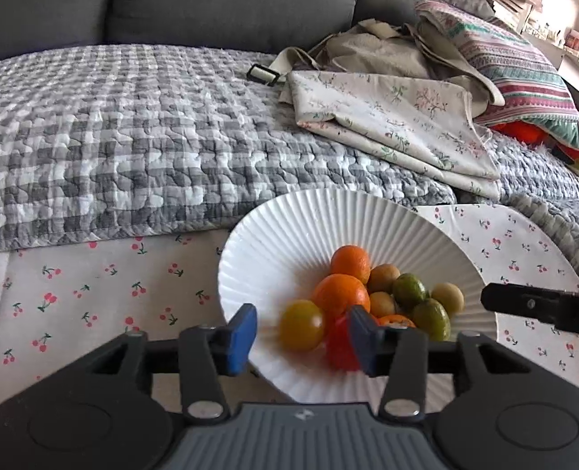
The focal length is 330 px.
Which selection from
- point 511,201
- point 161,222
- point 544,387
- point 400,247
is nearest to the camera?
point 544,387

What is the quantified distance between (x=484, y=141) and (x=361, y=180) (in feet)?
0.978

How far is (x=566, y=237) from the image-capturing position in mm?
339

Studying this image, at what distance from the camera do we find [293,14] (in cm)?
62.0

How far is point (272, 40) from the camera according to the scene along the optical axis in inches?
25.21

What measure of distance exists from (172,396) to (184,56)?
0.580m

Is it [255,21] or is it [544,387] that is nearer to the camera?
[544,387]

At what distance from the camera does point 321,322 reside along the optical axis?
0.204m

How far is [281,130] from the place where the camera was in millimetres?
349

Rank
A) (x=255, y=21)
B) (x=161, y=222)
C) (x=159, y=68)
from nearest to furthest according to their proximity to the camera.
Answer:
(x=161, y=222)
(x=159, y=68)
(x=255, y=21)

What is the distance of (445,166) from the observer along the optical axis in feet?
1.286

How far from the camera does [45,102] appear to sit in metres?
0.288

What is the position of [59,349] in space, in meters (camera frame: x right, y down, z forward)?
(-0.160, 0.079, 0.181)

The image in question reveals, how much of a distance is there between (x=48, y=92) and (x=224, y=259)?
0.346 m

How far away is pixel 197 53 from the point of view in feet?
1.884

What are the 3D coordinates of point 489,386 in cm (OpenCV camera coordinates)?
(4.5, 3.5, 6.0)

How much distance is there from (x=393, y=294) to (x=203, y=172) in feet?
0.627

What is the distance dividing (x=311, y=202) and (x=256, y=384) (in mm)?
163

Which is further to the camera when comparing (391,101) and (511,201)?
(391,101)

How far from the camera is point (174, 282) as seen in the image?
0.797 feet

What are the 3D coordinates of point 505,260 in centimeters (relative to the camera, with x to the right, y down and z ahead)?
(25.2, 3.1, 33.1)

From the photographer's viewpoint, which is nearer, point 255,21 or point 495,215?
point 495,215

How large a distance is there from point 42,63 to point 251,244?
564mm
